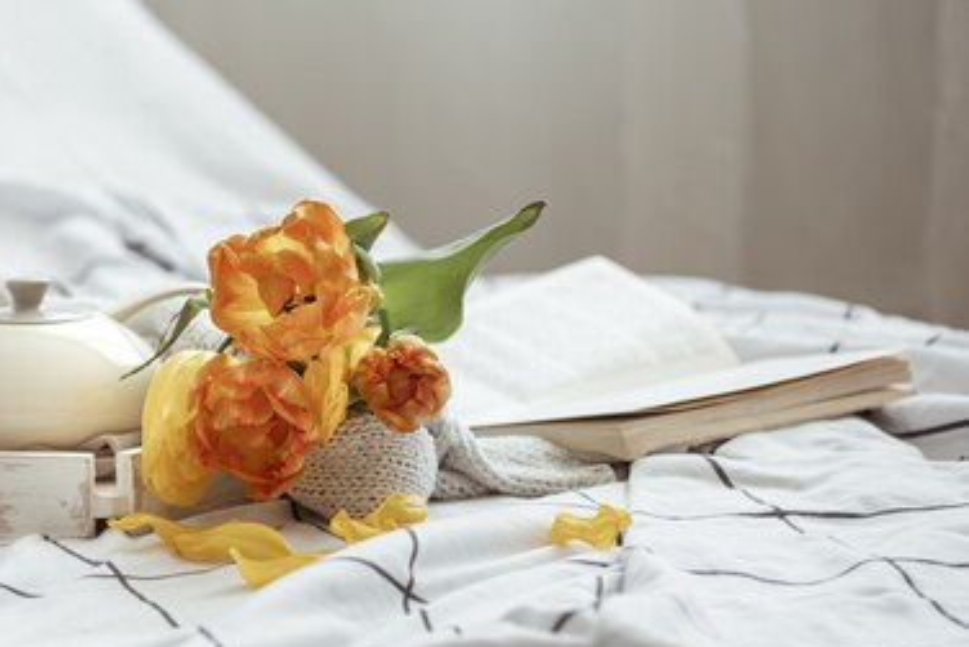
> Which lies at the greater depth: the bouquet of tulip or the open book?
the open book
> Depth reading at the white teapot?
around 1.32 m
